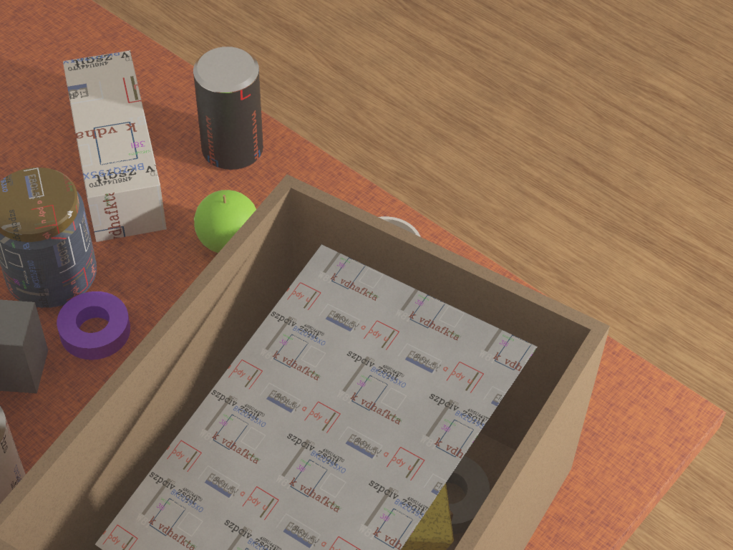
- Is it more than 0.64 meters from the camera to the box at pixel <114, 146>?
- yes
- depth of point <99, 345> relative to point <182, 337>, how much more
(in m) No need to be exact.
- approximately 0.2 meters
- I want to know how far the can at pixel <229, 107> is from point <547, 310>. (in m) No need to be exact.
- approximately 0.5 meters
